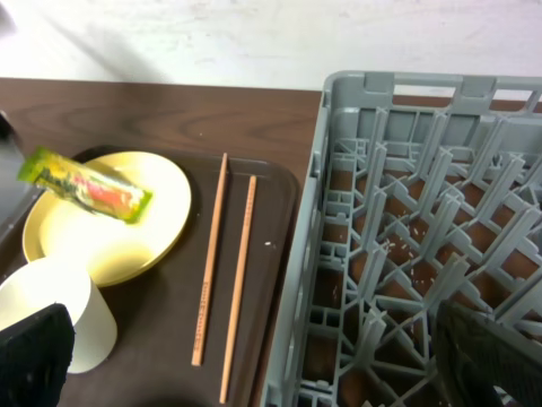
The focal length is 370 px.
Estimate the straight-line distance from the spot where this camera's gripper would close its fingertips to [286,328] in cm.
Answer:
13.3

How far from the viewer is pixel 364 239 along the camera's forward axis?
0.34 metres

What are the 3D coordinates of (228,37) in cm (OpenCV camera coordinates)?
(-6.0, -23.3, 51.1)

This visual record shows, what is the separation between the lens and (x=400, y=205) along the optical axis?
0.39 metres

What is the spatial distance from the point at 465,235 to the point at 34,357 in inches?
13.89

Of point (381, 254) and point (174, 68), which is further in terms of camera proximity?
point (174, 68)

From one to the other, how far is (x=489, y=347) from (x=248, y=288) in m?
0.28

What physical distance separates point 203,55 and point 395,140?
302mm

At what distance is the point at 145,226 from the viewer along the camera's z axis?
394 millimetres

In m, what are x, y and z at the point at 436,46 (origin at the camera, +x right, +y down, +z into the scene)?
(0.208, -0.197, 0.473)

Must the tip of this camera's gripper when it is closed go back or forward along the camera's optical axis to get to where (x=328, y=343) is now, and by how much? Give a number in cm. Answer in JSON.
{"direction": "forward", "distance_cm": 20.7}

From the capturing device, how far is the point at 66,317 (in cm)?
9.1

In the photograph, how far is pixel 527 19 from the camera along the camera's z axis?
1.423 feet

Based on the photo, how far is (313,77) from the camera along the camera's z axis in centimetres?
53.4

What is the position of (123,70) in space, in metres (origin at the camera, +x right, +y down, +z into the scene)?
(-0.242, -0.218, 0.582)

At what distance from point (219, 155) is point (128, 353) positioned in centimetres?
25.0

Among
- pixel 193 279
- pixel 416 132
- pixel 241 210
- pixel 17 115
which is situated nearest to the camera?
pixel 193 279

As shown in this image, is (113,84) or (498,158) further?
(113,84)

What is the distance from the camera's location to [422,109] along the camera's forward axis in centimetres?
41.1

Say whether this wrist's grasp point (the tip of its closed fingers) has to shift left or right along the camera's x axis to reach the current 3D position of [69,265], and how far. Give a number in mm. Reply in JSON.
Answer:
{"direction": "left", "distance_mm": 149}

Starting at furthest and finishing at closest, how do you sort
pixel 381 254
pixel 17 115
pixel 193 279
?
1. pixel 17 115
2. pixel 193 279
3. pixel 381 254

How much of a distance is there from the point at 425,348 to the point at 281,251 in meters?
0.15

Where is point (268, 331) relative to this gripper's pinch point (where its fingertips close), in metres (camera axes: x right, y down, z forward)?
(0.004, 0.076, 0.221)

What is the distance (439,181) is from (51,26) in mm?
596

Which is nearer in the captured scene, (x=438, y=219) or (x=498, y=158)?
(x=438, y=219)

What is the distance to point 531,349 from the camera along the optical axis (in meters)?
0.07

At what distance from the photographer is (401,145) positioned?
1.428 ft
